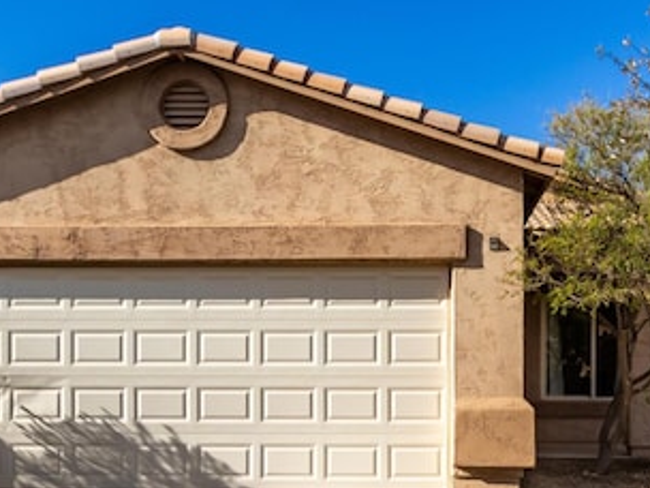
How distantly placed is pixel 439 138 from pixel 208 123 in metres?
2.58

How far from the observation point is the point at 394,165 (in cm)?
947

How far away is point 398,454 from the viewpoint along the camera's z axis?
9.54m

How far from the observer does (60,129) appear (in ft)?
31.4

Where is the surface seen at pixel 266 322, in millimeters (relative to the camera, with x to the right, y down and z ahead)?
(-674, 886, 9636)

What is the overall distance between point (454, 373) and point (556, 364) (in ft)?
13.9

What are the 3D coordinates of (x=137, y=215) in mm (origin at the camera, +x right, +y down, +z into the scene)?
(-2133, -331, 9564)

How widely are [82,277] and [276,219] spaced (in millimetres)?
2363

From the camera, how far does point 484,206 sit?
31.1 feet

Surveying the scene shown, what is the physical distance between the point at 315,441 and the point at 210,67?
439 centimetres

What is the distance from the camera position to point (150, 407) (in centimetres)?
961

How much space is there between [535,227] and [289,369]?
3860 millimetres

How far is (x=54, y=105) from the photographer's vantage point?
958cm

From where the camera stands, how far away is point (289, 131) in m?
9.50

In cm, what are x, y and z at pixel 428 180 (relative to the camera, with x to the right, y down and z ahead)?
(115, -71, 947)

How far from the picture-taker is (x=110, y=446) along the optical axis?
9645mm

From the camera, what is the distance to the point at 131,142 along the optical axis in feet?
31.3

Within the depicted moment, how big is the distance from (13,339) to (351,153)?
175 inches
